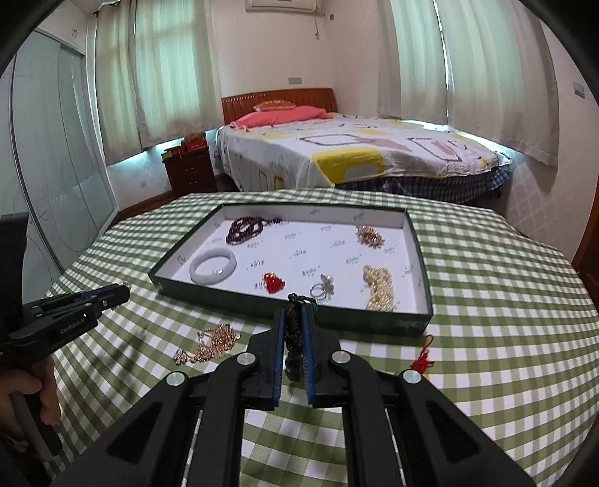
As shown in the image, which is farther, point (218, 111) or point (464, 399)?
point (218, 111)

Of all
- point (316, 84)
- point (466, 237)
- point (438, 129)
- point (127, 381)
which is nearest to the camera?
point (127, 381)

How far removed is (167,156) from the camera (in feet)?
5.761

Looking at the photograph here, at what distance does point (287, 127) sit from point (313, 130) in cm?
51.4

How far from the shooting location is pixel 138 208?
2.132 meters

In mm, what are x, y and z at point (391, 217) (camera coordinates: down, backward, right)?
(-63, -334, 158)

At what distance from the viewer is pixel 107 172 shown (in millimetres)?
1787

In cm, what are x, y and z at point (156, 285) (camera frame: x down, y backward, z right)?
(3.7, -26.6, -17.9)

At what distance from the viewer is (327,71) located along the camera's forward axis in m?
2.156

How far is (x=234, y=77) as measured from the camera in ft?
6.150

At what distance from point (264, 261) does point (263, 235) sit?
0.069 meters

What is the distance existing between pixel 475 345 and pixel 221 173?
257.2 centimetres

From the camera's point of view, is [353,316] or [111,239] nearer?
[353,316]

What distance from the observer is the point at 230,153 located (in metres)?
1.495

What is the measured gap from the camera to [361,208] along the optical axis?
0.345 metres

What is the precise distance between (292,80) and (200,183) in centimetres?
164.1

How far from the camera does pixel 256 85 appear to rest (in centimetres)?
201.9
